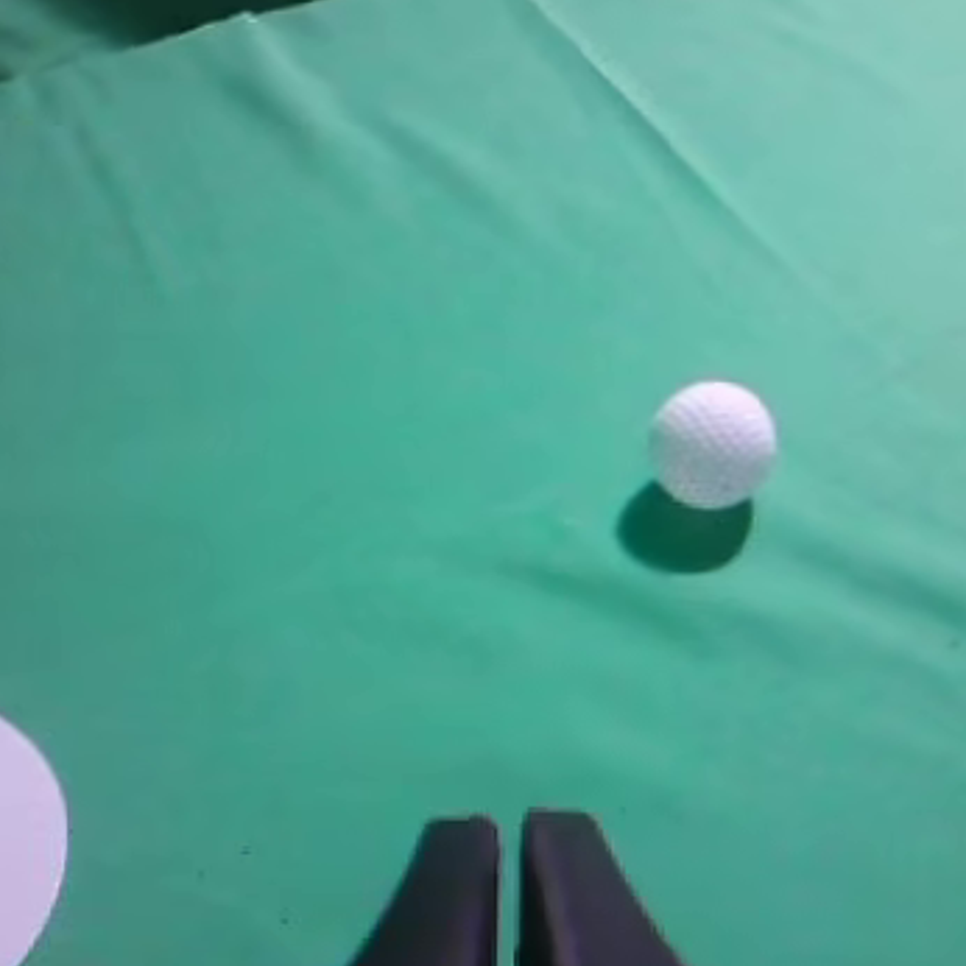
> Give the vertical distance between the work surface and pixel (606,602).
It's 0 centimetres up.
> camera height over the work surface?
The camera is at 33 centimetres.
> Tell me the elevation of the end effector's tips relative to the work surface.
The drop is 22 centimetres.
